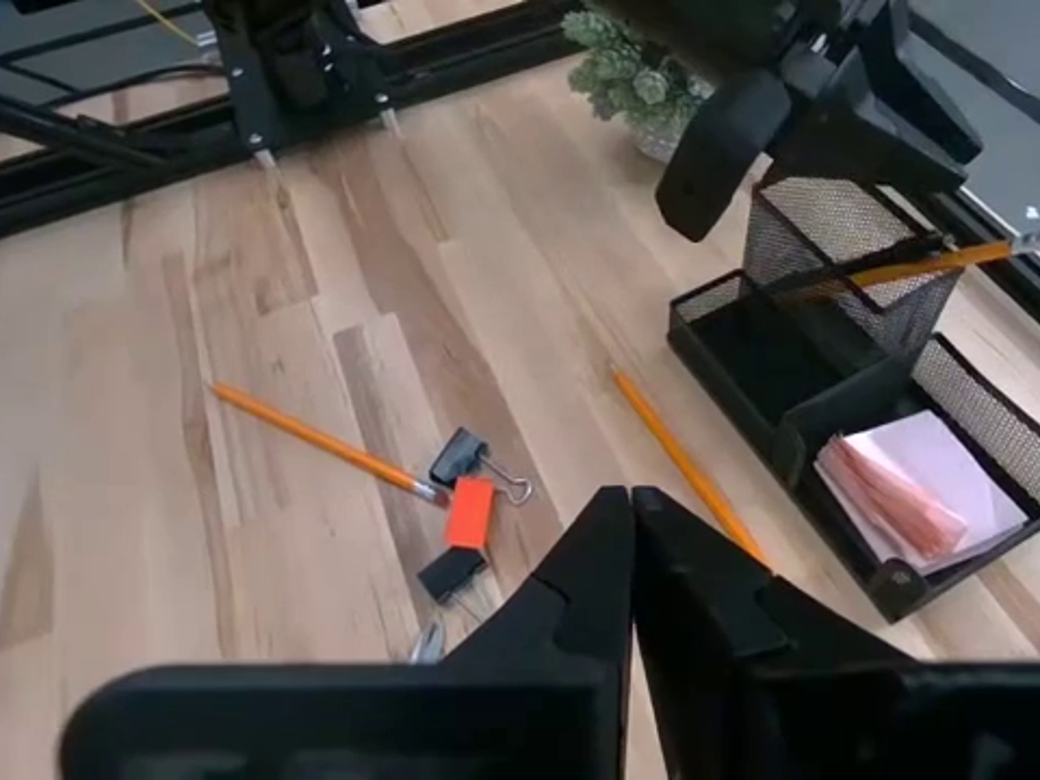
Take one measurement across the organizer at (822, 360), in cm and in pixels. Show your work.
Real size ≈ 21.4 cm
Opposite edges: (750, 227), (1006, 552)
Size in the image = √((1006 - 750)² + (552 - 227)²) = 414 px
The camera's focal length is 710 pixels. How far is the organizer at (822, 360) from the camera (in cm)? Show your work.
Distance = focal length · real size / size in the image = 710 · 21.4 / 414 = 36.7 cm
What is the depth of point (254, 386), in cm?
44.7
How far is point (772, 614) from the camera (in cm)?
6.5
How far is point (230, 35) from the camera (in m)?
0.530
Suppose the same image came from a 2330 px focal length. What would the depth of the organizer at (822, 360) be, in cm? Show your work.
Distance = focal length · real size / size in the image = 2330 · 21.4 / 414 = 120.4 cm
